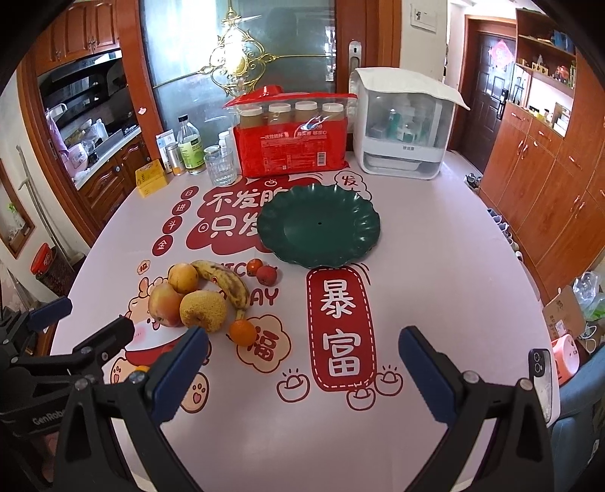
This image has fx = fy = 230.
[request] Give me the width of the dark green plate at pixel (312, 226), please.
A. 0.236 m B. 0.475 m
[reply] A. 0.236 m
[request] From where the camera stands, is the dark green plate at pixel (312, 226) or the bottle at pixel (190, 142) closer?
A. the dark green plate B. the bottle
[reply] A. the dark green plate
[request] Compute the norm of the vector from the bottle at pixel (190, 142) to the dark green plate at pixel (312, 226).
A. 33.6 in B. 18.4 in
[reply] B. 18.4 in
